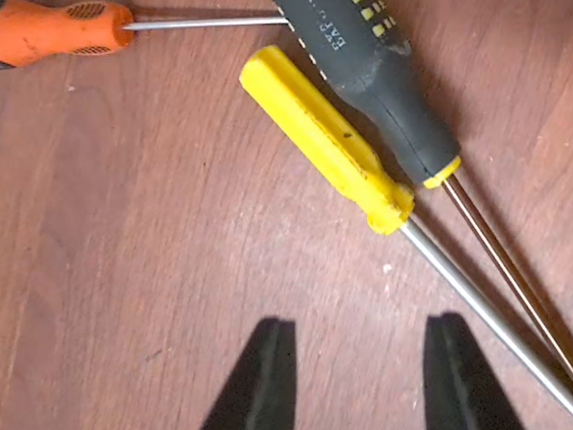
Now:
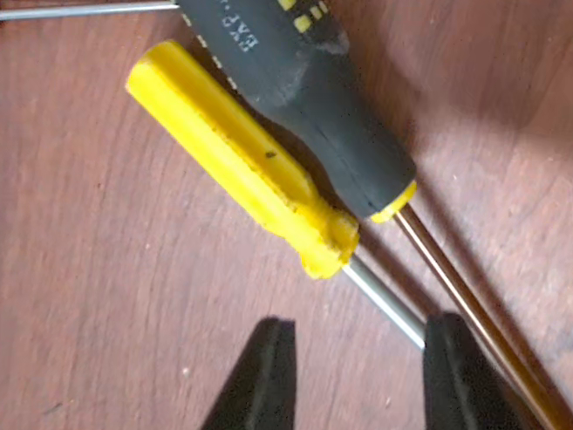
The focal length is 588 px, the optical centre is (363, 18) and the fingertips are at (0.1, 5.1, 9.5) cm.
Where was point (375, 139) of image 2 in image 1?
[430, 121]
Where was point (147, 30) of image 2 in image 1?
[251, 39]
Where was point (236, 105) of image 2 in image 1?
[323, 96]
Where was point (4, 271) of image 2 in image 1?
[122, 236]
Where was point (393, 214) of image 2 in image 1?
[442, 181]
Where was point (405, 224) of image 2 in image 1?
[452, 193]
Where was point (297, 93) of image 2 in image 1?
[373, 82]
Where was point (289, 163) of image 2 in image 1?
[361, 142]
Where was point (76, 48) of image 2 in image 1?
[193, 53]
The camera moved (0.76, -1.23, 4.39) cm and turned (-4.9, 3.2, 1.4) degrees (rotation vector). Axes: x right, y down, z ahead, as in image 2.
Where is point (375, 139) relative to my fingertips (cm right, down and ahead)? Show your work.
In image 1: (430, 121)
Lens distortion: small
Without the rotation = (430, 121) rotated by (4.9, -3.2, -1.4) degrees = (398, 68)
Shift in y = 68 - 139 = -71 px
Pixels from centre = 68 - 18 = 50 px
Depth = (focal length * move down - pixels from centre * move ahead) / shift = (588 * (-1.23) - 50 * 4.39) / (-71) = (-723.24 - 219.5) / (-71) = -942.74 / (-71) = 13.3 cm
Right of the camera = (x - centre x) * depth / focal length = (375 - 363) * 13.3 / 588 = 0.3 cm
Down from the camera = (y - centre y) * depth / focal length = (139 - 18) * 13.3 / 588 = 2.7 cm
From the fingertips = (right, down, depth) - fingertips = (0.3, 2.7, 13.3) - (0.1, 5.1, 9.5) = (0.2, -2.4, 3.8) cm
Between the fingers? no
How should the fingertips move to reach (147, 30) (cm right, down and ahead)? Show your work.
In image 1: (251, 39)
Lens distortion: small
Without the rotation = (251, 39) rotated by (4.9, -3.2, -1.4) degrees = (216, -8)
Shift in x = 216 - 147 = 69 px
Pixels from centre = 216 - 363 = -147 px
Depth = (focal length * move right - pixels from centre * move ahead) / shift = (588 * 0.76 - (-147) * 4.39) / 69 = (446.88 - (-645.33)) / 69 = 1092.21 / 69 = 15.8 cm
Right of the camera = (x - centre x) * depth / focal length = (147 - 363) * 15.8 / 588 = -5.8 cm
Down from the camera = (y - centre y) * depth / focal length = (30 - 18) * 15.8 / 588 = 0.3 cm
From the fingertips = (right, down, depth) - fingertips = (-5.8, 0.3, 15.8) - (0.1, 5.1, 9.5) = (-5.9, -4.8, 6.3) cm
Between the fingers? no
